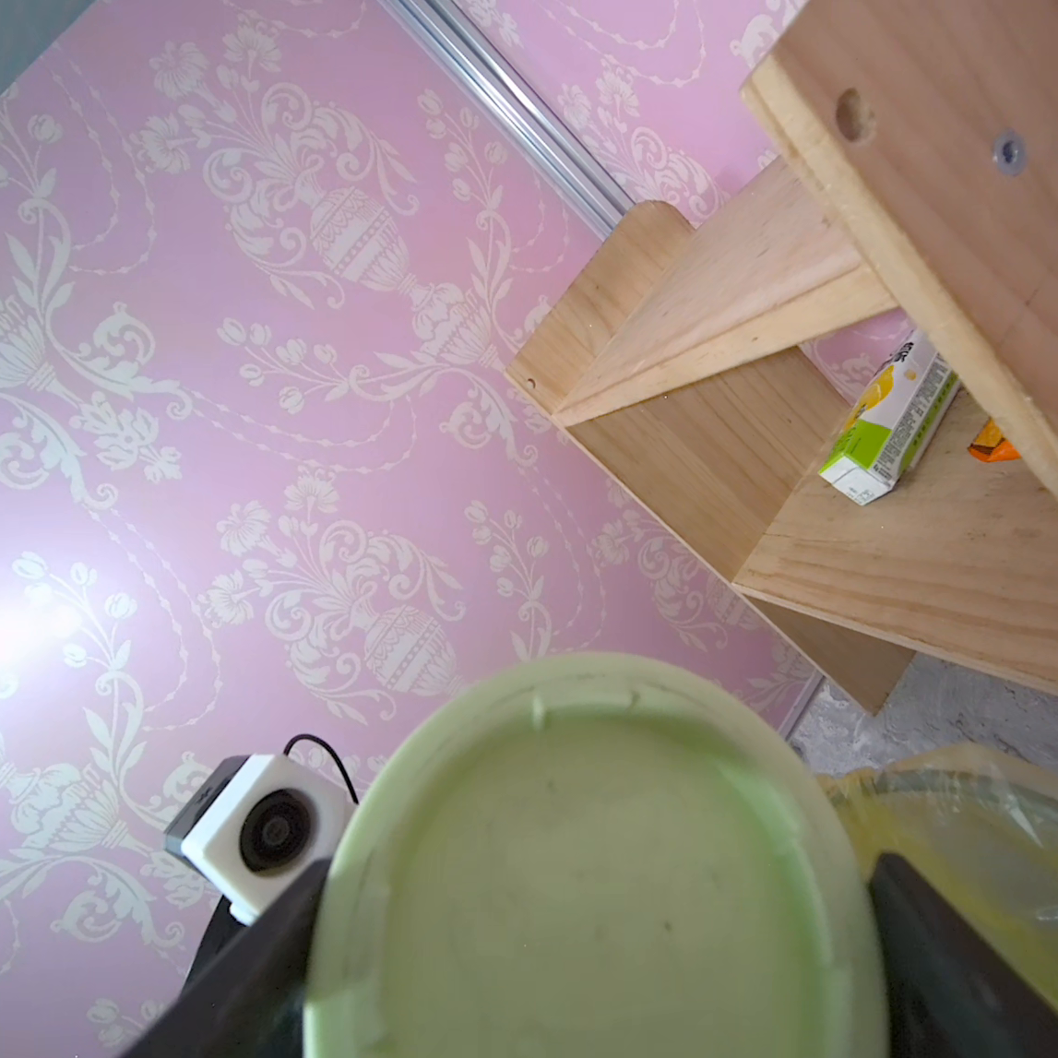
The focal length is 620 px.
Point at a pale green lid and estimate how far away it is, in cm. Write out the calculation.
Position in the image: (598, 913)
Edge pixels: (328, 879), (859, 879)
Span in pixels = 859 − 328 = 531 px
Actual span ≈ 7.0 cm
Distance from the camera = focal length × actual span ÷ span in pixels = 620 × 7.0 ÷ 531 = 8.2 cm
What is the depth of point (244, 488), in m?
0.60
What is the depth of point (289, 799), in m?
0.18
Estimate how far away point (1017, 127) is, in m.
0.15
